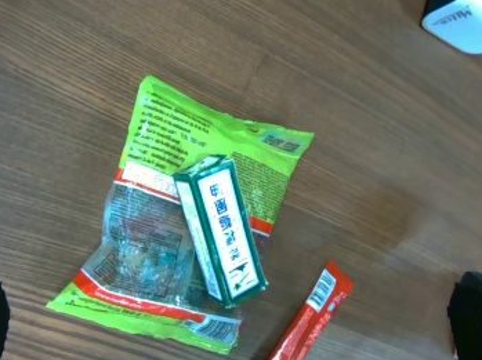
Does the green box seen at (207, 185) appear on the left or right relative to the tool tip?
left
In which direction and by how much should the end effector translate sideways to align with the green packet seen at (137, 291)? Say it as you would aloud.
left by fifty-nine millimetres
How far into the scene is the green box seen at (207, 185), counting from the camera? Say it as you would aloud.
two hundred eighty-four millimetres
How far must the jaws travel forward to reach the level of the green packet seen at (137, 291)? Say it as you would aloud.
one hundred forty millimetres
